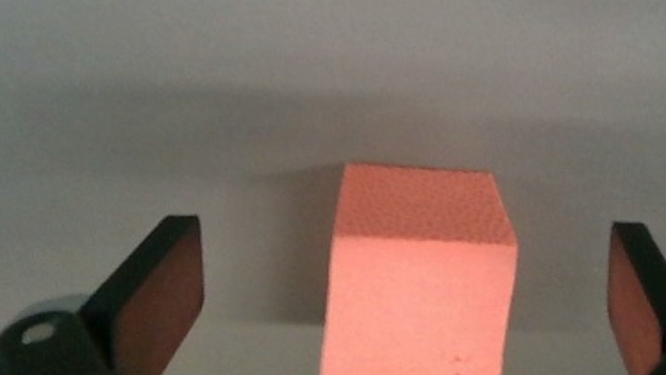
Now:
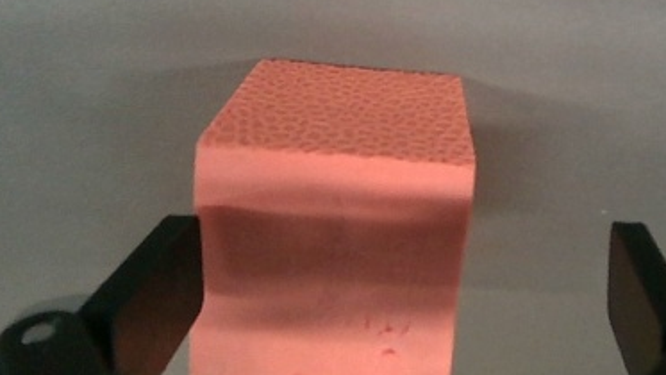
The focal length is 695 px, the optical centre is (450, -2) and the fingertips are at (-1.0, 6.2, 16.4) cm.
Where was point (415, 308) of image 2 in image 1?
[475, 343]
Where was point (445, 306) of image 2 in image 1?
[496, 341]
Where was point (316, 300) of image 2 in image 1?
[408, 341]
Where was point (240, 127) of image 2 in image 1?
[357, 222]
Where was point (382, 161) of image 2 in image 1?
[456, 244]
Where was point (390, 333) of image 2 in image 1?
[458, 361]
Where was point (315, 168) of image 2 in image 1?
[411, 250]
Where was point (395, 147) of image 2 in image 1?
[463, 233]
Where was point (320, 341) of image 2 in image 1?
[410, 369]
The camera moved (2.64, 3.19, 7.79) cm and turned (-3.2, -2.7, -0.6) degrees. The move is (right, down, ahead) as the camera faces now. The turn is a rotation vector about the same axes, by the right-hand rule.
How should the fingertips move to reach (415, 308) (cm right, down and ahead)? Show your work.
Same point in image 1: (475, 343)
Lens distortion: small
Without the rotation = (475, 343) rotated by (3.2, 2.7, 0.6) degrees = (503, 297)
Parallax in x = 503 - 415 = 88 px
Pixels from centre = 503 - 450 = 53 px
Depth = (focal length · move right - pixels from centre · move ahead) / parallax = (695 · 2.64 - 53 · 7.79) / 88 = (1834.8 - 412.87) / 88 = 1421.93 / 88 = 16.2 cm
Right of the camera = (x - centre x) · depth / focal length = (415 - 450) · 16.2 / 695 = -0.8 cm
Down from the camera = (y - centre y) · depth / focal length = (308 - (-2)) · 16.2 / 695 = 7.2 cm
Offset = (right, down, depth) - fingertips = (-0.8, 7.2, 16.2) - (-1.0, 6.2, 16.4) = (0.2, 1.0, -0.2) cm
Between the fingers? yes
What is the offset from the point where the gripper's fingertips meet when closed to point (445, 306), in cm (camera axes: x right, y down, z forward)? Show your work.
Same point in image 1: (496, 341)
Lens distortion: small
Without the rotation = (496, 341) rotated by (3.2, 2.7, 0.6) degrees = (524, 296)
Parallax in x = 524 - 445 = 79 px
Pixels from centre = 524 - 450 = 74 px
Depth = (focal length · move right - pixels from centre · move ahead) / parallax = (695 · 2.64 - 74 · 7.79) / 79 = (1834.8 - 576.46) / 79 = 1258.34 / 79 = 15.9 cm
Right of the camera = (x - centre x) · depth / focal length = (445 - 450) · 15.9 / 695 = -0.1 cm
Down from the camera = (y - centre y) · depth / focal length = (306 - (-2)) · 15.9 / 695 = 7.0 cm
Offset = (right, down, depth) - fingertips = (-0.1, 7.0, 15.9) - (-1.0, 6.2, 16.4) = (0.9, 0.8, -0.5) cm
Between the fingers? yes
